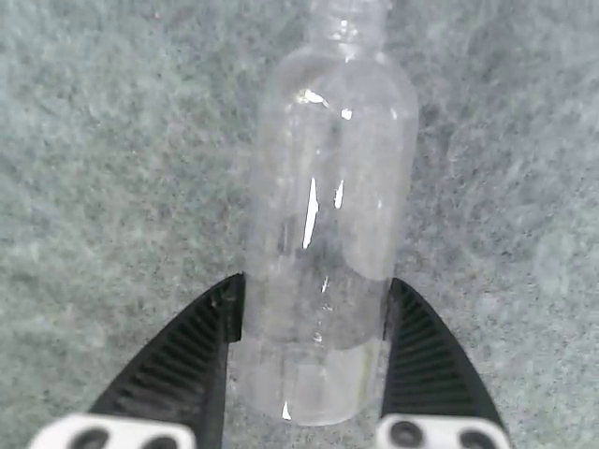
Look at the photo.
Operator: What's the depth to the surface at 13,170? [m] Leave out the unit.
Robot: 0.116
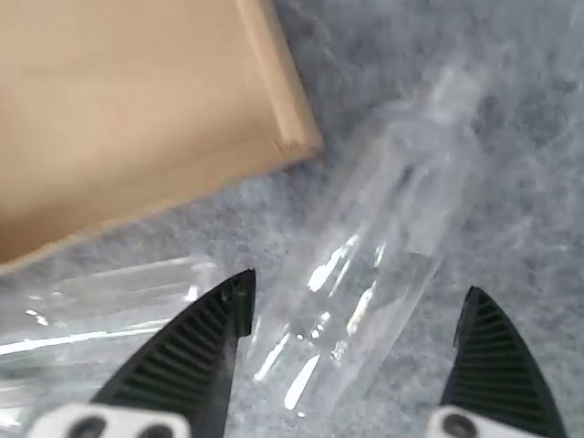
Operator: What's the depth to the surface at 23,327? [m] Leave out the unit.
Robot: 0.177
